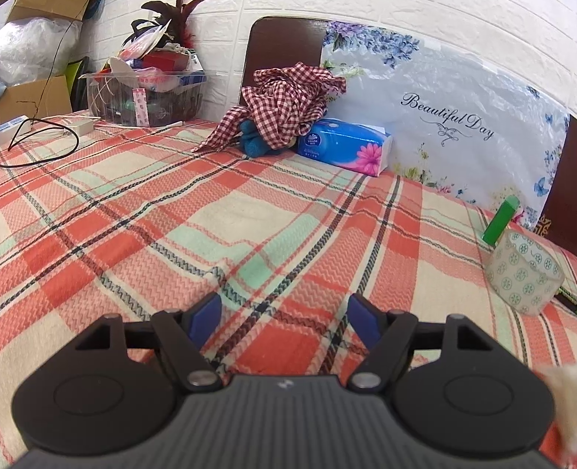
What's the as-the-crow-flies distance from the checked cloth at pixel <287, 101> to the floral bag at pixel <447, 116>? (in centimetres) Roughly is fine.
The real-world distance between the checked cloth at pixel <287, 101> and the floral bag at pixel <447, 116> is approximately 27 centimetres.

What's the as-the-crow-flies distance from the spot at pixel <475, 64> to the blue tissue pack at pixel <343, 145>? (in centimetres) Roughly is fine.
The real-world distance between the spot at pixel <475, 64> and the blue tissue pack at pixel <343, 145> is approximately 29 centimetres.

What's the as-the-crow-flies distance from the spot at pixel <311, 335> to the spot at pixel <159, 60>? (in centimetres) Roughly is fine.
The real-world distance between the spot at pixel <311, 335> and the spot at pixel <159, 60> is approximately 54 centimetres.

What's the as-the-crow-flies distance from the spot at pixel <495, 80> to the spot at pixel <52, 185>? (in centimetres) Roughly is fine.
The real-world distance between the spot at pixel <495, 80> and the spot at pixel <52, 185> is approximately 66 centimetres.

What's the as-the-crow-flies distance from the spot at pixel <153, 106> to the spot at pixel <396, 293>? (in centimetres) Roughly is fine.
The real-world distance between the spot at pixel <153, 106> and the spot at pixel <396, 293> is approximately 51 centimetres.

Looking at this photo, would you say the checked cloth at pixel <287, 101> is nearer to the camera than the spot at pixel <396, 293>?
No.

